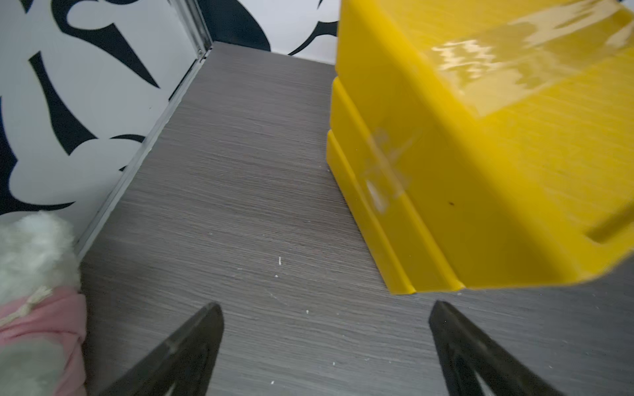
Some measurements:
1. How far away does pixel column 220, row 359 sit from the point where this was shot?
Pixel column 220, row 359 sits about 24.5 cm away.
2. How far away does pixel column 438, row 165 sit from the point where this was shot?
Pixel column 438, row 165 sits about 12.8 cm away.
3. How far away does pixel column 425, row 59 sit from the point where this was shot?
Pixel column 425, row 59 sits about 12.3 cm away.
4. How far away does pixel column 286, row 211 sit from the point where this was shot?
Pixel column 286, row 211 sits about 32.1 cm away.
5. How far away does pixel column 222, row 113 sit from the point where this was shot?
Pixel column 222, row 113 sits about 39.2 cm away.
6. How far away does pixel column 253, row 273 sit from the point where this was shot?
Pixel column 253, row 273 sits about 28.4 cm away.
